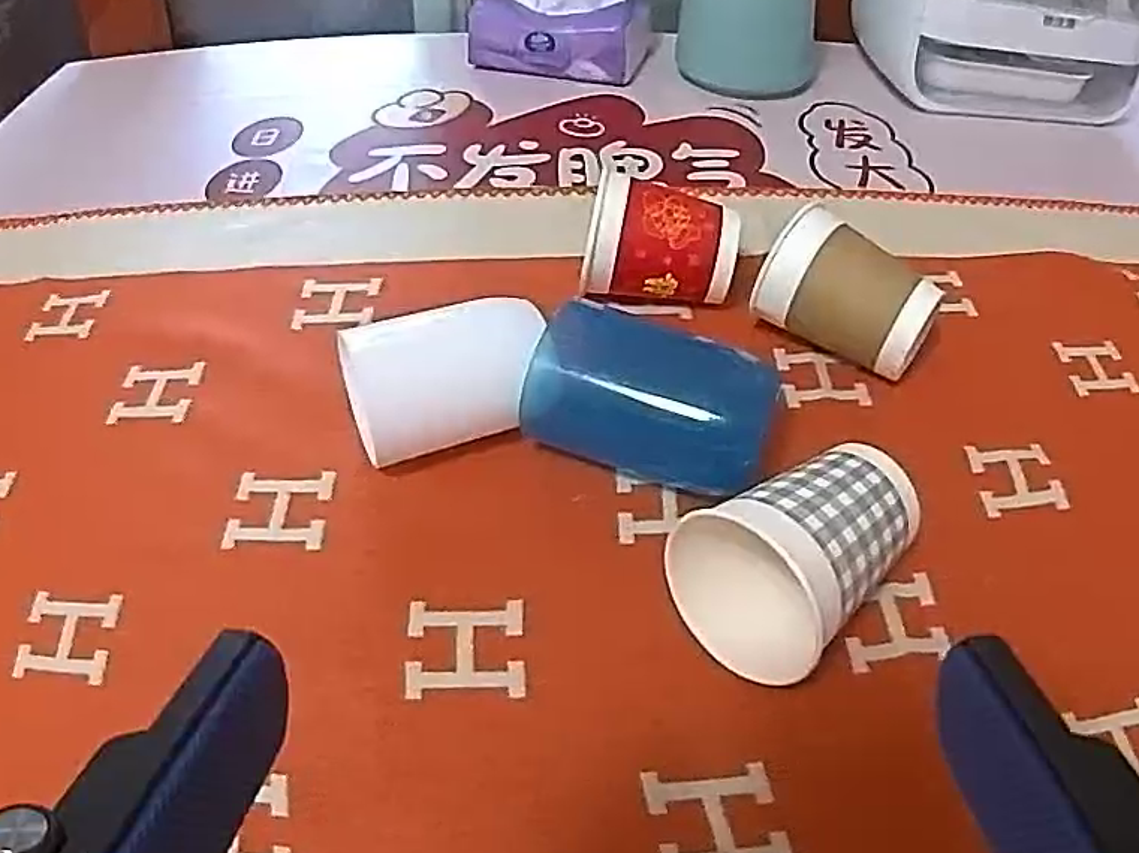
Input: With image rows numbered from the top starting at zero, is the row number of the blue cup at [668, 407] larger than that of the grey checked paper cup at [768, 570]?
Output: no
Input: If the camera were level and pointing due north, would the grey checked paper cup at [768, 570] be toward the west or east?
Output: east
